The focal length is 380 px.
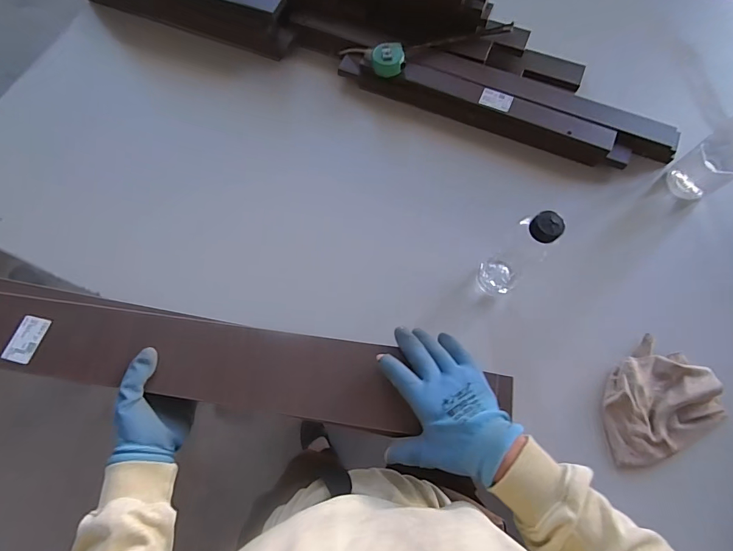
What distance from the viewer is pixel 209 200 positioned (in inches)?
33.00

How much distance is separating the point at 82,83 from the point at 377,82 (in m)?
0.640

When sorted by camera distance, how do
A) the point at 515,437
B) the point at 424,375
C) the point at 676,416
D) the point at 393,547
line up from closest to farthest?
1. the point at 393,547
2. the point at 515,437
3. the point at 424,375
4. the point at 676,416

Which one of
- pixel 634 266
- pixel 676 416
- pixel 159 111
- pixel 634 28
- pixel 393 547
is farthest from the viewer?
pixel 634 28

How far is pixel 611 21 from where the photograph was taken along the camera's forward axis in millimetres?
1034

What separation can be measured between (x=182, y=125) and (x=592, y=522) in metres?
0.939

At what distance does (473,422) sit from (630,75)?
1.123 m

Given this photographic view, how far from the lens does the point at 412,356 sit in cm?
45.3

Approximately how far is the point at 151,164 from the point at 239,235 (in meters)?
0.236

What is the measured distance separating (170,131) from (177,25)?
0.992ft

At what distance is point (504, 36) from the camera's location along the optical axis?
82.5 centimetres

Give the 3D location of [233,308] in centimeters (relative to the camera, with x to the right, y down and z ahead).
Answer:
(-29.4, 7.3, 83.4)

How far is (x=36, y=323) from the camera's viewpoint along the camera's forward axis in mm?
522

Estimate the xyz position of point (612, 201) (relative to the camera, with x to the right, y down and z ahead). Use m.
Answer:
(0.492, -0.148, 0.756)

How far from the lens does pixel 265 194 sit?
33.27 inches

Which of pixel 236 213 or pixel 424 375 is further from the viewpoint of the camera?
pixel 236 213

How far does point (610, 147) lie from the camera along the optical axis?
0.738 meters

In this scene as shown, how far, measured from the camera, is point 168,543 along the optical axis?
0.401 metres

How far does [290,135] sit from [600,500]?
803 millimetres

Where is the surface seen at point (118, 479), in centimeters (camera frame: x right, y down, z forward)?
(-26.4, 21.8, 40.3)

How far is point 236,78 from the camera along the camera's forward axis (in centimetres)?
85.4

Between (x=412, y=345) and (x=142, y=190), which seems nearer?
(x=412, y=345)

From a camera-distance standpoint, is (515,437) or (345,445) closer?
(515,437)
